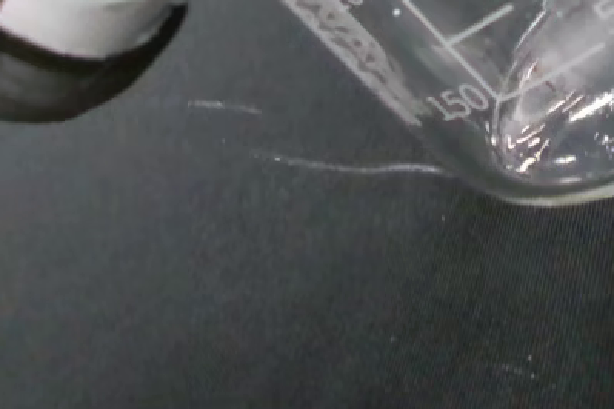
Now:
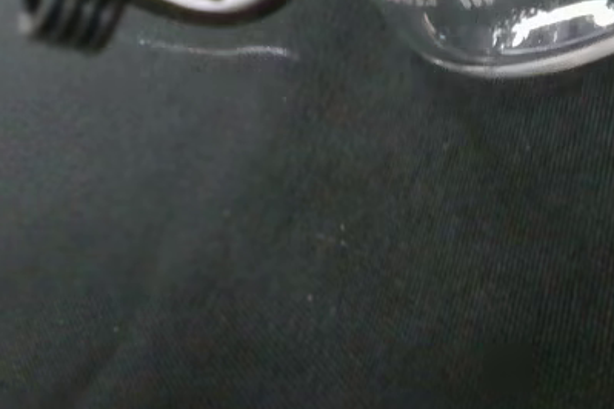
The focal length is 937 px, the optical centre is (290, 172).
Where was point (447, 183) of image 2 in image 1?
out of view
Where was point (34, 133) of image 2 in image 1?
[170, 250]
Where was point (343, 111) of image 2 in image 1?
[513, 231]
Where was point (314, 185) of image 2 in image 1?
[490, 311]
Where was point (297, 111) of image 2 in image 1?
[459, 231]
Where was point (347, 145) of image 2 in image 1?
[522, 268]
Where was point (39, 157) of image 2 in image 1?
[177, 276]
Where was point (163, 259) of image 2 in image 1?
[326, 387]
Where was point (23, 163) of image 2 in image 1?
[161, 282]
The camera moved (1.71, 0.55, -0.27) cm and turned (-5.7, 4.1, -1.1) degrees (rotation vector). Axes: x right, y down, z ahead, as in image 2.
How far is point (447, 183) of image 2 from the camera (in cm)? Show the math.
In image 1: out of view, so can't triangulate
Estimated depth ≈ 14.2 cm
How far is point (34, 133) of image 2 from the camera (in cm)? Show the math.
In image 1: (170, 250)
Lens distortion: small
Corrected for the turn = (170, 250) rotated by (5.7, -4.1, 1.1) degrees = (101, 154)
Shift in x = 101 - 34 = 67 px
Pixels from centre = 101 - 290 = -189 px
Depth = (focal length * move right - pixels from centre * move ahead) / shift = (937 * 1.71 - (-189) * (-0.27)) / 67 = (1602.27 - 51.03) / 67 = 1551.24 / 67 = 23.2 cm
